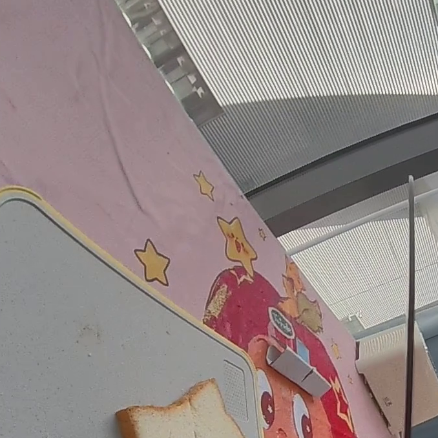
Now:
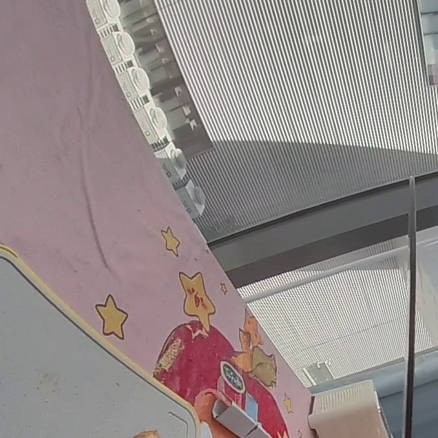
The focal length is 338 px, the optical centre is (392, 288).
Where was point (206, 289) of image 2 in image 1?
[245, 234]
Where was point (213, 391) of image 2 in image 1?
[265, 338]
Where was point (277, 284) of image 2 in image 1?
[300, 241]
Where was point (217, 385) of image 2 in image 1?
[268, 332]
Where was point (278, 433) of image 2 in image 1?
[331, 378]
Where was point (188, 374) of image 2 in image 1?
[238, 320]
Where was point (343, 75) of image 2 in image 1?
[351, 18]
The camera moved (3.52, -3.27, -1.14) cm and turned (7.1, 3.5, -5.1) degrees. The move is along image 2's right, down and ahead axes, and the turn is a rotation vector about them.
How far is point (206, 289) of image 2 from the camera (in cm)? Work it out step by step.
In image 1: (245, 234)
Lens distortion: too large to triangulate
Depth by eye ≈ 43.1 cm
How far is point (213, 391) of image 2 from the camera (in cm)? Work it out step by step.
In image 1: (265, 338)
Lens distortion: too large to triangulate
Depth by eye ≈ 36.7 cm
